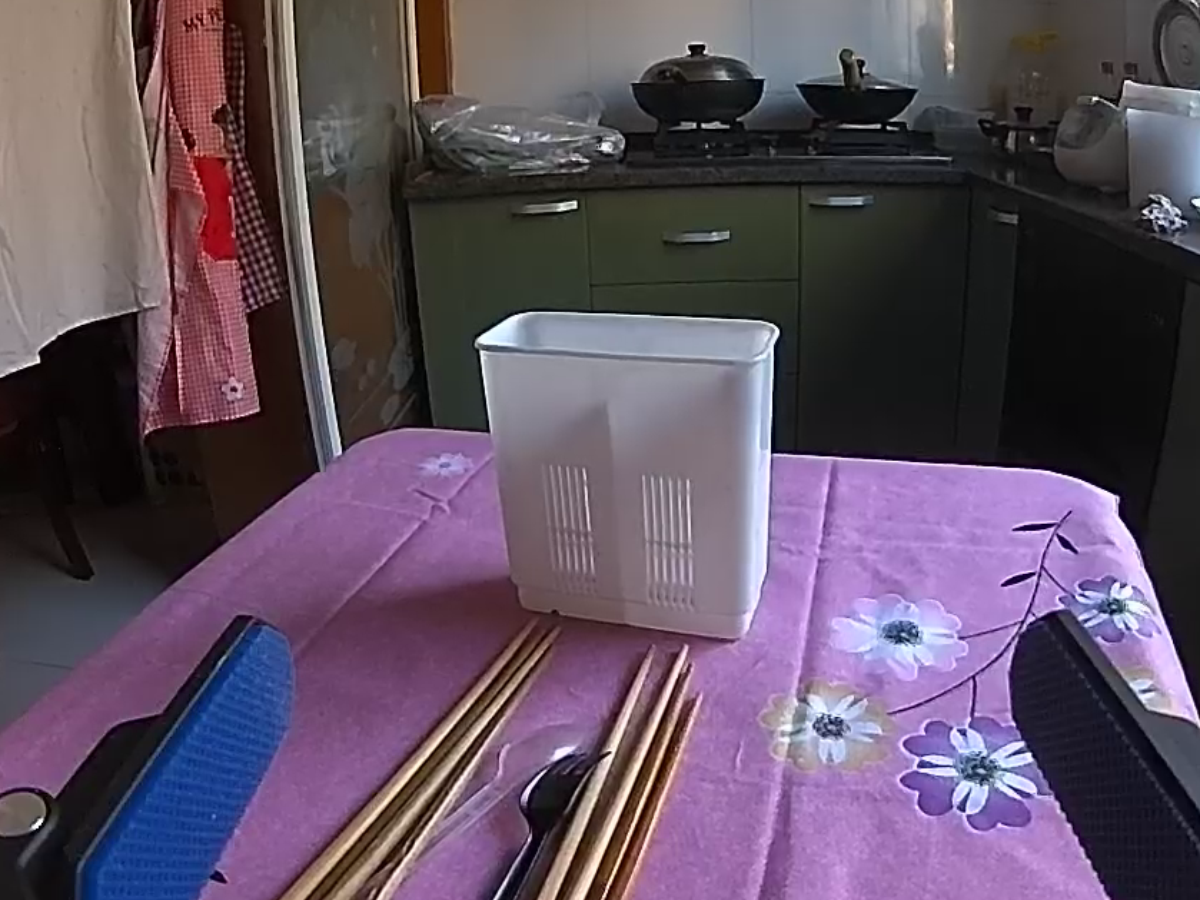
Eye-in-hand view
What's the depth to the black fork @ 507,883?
301 mm.
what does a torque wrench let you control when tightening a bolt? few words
How much torque is applied
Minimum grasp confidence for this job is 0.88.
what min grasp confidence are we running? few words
0.88 minimum
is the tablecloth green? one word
No
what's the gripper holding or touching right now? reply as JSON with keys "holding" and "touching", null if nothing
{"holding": null, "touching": null}
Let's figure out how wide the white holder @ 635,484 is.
143 mm.
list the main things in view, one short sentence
A white slotted container, chopsticks and other utensils sit on a floral tablecloth, with pans on a stove, green cabinets and hanging aprons behind.
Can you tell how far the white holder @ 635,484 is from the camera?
430 mm.
